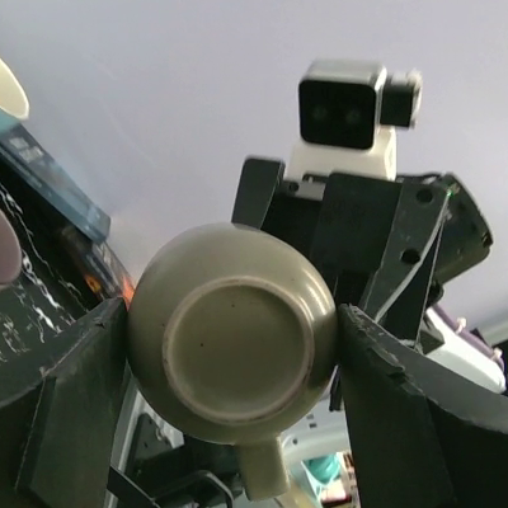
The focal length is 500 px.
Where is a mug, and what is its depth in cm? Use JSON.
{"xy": [233, 315], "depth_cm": 12.6}
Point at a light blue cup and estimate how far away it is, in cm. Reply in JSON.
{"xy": [4, 100], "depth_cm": 47.6}
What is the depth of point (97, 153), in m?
0.73
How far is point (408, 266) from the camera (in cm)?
21.8
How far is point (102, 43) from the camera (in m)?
0.67
